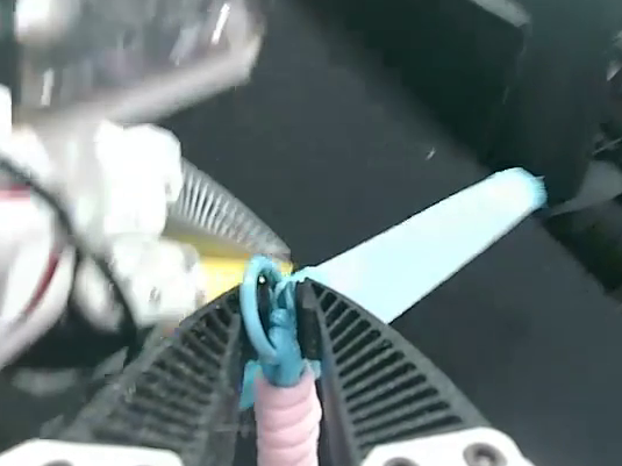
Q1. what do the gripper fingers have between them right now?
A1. A light blue looped piece with a pink ribbed part sits between the fingertips.

Q2. Pick the farther one: the pink ribbed tag at (x=287, y=432) or point (x=488, y=461).
A2. The pink ribbed tag at (x=287, y=432).

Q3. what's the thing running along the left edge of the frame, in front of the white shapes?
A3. It's a thin dark cable or cord.

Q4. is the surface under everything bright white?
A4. No, the surface is dark, close to black.

Q5. What distance separates point (x=194, y=212) from the pink ribbed tag at (x=287, y=432)? Give it in inches. A rough figure will do.
A5. Around 3 inches.

Q6. What distance is point (x=92, y=267) from the camera at? Give it in inches. A rough figure will do.
A6. Around 5 inches.

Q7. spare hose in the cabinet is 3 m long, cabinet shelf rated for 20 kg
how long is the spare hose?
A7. The spare hose is 3 m long.

